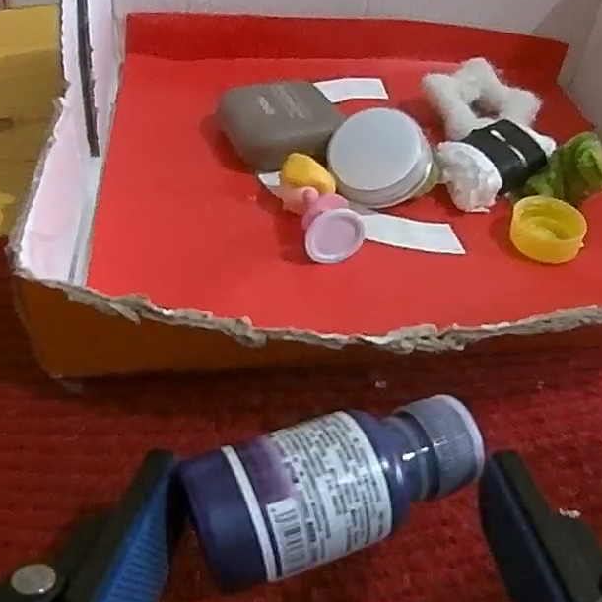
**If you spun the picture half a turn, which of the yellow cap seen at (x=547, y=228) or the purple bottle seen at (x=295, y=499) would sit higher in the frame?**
the purple bottle

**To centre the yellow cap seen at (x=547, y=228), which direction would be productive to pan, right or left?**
right

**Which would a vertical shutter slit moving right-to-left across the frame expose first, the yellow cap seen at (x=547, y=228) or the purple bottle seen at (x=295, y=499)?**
the yellow cap

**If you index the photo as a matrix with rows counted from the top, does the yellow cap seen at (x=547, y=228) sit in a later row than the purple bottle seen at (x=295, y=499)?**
no

